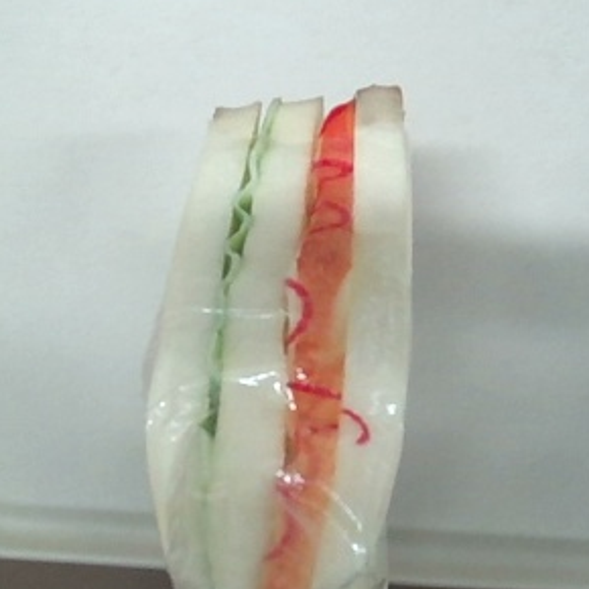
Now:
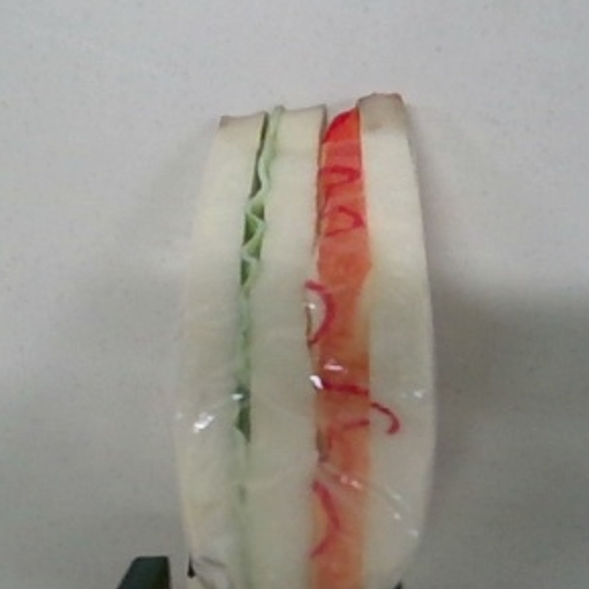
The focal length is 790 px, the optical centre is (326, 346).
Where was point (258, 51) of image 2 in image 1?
[372, 10]
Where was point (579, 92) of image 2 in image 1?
out of view
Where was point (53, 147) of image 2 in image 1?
[214, 92]
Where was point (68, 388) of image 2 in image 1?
hidden
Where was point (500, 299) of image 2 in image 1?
[559, 194]
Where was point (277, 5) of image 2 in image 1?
out of view
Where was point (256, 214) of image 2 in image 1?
moved
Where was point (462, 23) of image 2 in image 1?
out of view
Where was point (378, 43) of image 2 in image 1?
out of view
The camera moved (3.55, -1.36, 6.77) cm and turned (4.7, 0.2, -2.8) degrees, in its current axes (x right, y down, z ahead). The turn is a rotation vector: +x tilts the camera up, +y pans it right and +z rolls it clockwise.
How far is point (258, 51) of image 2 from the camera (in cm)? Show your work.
Same point in image 1: (372, 10)
Lens distortion: small
Corrected for the turn = (372, 10) rotated by (-4.7, -0.2, 2.8) degrees = (382, 87)
Shift in x = 382 − 258 = 124 px
Pixels from centre = 382 − 326 = 56 px
Depth = (focal length × move right − pixels from centre × move ahead) ÷ shift = (790 × 3.55 − 56 × 6.77) ÷ 124 = (2804.5 − 379.12) ÷ 124 = 2425.38 ÷ 124 = 19.6 cm
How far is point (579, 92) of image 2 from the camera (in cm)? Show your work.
Same point in image 1: out of view, so can't triangulate
Estimated depth ≈ 19.3 cm
